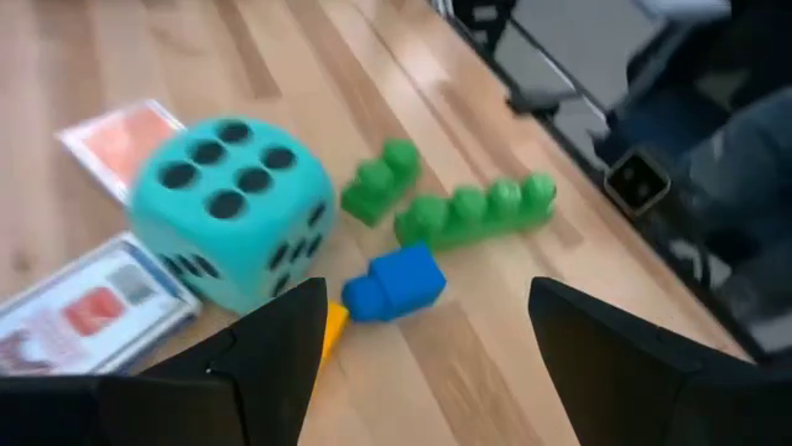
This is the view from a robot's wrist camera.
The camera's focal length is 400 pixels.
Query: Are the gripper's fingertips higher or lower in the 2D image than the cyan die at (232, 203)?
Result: lower
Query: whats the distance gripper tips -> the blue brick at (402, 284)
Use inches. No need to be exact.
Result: around 5 inches
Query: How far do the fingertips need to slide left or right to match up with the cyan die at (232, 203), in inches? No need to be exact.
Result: left: 3 inches
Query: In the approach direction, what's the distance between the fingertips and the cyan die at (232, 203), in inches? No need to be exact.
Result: around 3 inches
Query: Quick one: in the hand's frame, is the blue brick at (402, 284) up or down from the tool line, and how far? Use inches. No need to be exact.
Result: down: 2 inches
